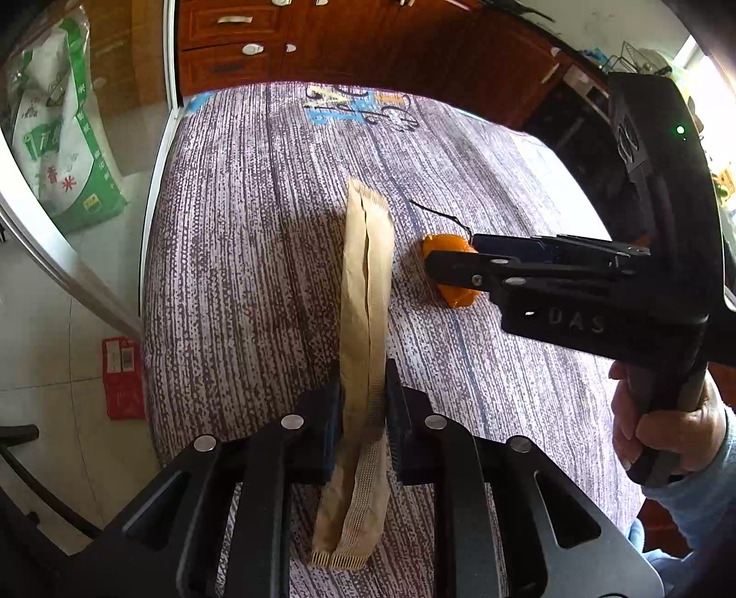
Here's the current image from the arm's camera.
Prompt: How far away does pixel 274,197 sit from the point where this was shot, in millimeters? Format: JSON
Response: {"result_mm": 165}

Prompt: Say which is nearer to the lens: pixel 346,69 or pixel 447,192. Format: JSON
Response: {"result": "pixel 447,192"}

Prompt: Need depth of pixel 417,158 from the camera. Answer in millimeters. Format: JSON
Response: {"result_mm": 224}

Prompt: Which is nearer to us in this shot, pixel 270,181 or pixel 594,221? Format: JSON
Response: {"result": "pixel 270,181"}

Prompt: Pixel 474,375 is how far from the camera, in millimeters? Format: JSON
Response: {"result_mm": 153}

